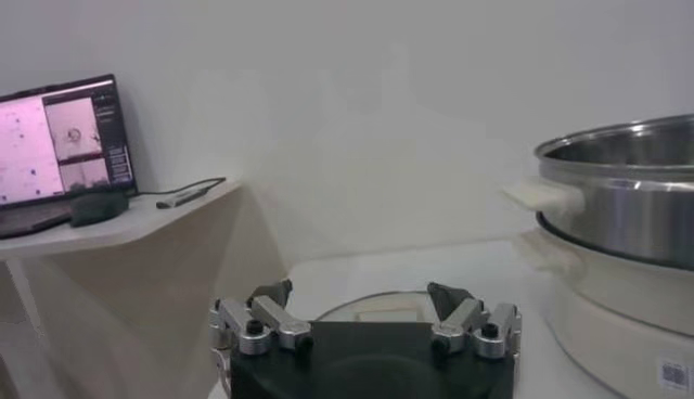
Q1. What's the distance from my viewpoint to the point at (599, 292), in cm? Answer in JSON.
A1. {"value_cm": 31}

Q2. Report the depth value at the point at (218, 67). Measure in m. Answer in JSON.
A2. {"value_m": 0.72}

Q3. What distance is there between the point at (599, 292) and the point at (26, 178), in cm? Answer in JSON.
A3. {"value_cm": 110}

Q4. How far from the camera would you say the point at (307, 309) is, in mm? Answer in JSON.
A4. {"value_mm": 585}

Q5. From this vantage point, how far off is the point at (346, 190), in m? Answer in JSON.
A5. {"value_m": 0.74}

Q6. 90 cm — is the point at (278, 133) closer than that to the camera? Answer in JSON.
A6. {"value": true}

